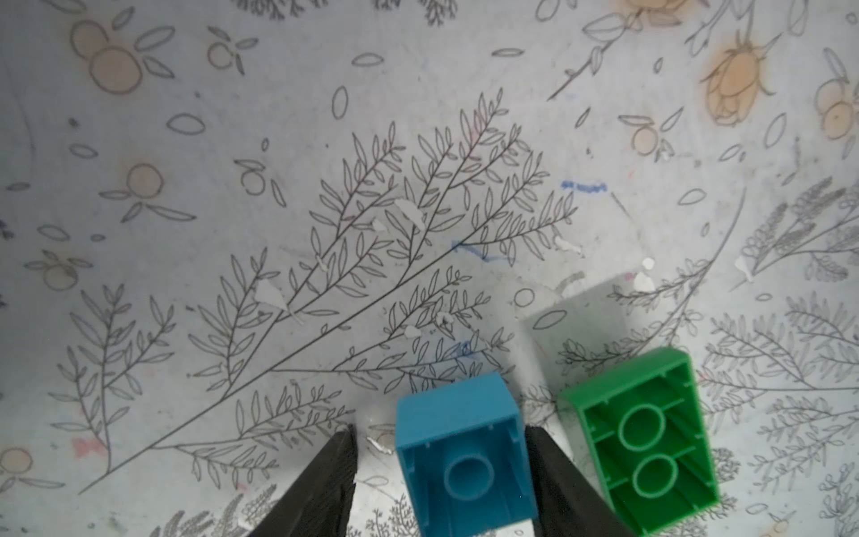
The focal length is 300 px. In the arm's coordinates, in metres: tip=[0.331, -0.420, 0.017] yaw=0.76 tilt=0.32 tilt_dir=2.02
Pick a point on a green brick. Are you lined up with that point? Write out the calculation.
Green brick: at (645, 432)
Going straight down, the gripper lands at: (434, 441)
Offset right in the image ~ 0.059 m
Offset up in the image ~ 0.009 m
Image right, in the arm's axes = (cos(yaw), sin(yaw)) = (cos(0.76), sin(0.76)) = (0.725, 0.689)
Image up, in the arm's axes = (-sin(yaw), cos(yaw)) = (-0.689, 0.725)
Move = offset right * image right + offset up * image up = 0.059 * (0.725, 0.689) + 0.009 * (-0.689, 0.725) = (0.037, 0.047) m
Target = tip + move = (0.331, -0.420) + (0.037, 0.047) = (0.368, -0.373) m
Length of the move = sqrt(0.037**2 + 0.047**2) = 0.060 m
Lined up (within 0.02 m)? 0.060 >= 0.02, so no
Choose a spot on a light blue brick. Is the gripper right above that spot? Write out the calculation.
Light blue brick: at (461, 446)
Going straight down, the gripper lands at: (434, 441)
Offset right in the image ~ 0.005 m
Offset up in the image ~ 0.010 m
Image right, in the arm's axes = (cos(yaw), sin(yaw)) = (cos(0.76), sin(0.76)) = (0.725, 0.689)
Image up, in the arm's axes = (-sin(yaw), cos(yaw)) = (-0.689, 0.725)
Move = offset right * image right + offset up * image up = 0.005 * (0.725, 0.689) + 0.010 * (-0.689, 0.725) = (-0.003, 0.011) m
Target = tip + move = (0.331, -0.420) + (-0.003, 0.011) = (0.328, -0.409) m
Length of the move = sqrt((-0.003)**2 + 0.011**2) = 0.011 m
Lined up (within 0.02 m)? 0.011 < 0.02, so yes
